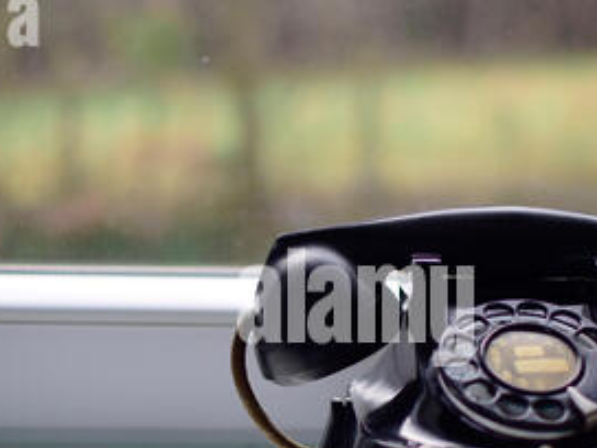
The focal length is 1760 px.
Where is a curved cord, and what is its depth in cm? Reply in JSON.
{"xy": [253, 400], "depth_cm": 87.3}
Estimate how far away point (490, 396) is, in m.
0.754
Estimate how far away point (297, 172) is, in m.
1.027
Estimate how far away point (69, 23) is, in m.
0.997
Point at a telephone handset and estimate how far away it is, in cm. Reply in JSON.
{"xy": [501, 389], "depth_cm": 75.6}
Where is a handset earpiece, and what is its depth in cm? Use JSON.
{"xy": [317, 315], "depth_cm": 79.3}
